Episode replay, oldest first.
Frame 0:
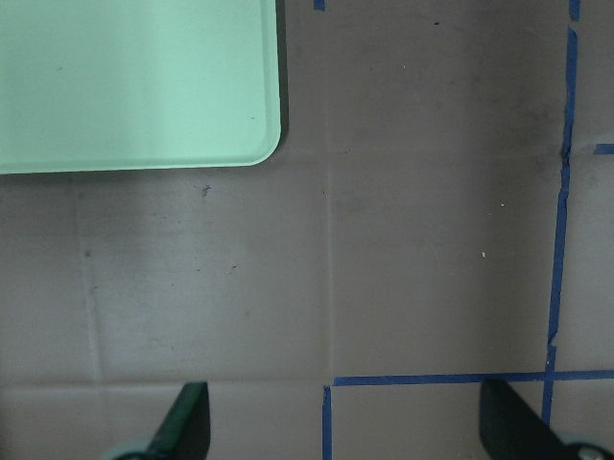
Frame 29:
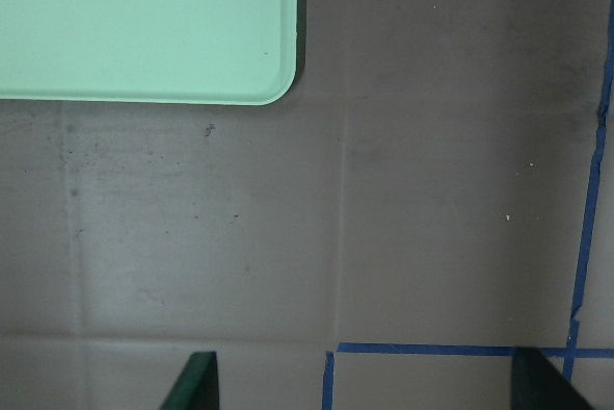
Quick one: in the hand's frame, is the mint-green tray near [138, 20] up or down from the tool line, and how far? up 17.4cm
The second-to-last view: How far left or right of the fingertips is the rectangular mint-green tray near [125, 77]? left 18.7cm
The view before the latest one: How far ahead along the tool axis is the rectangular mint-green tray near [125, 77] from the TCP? about 27.4cm
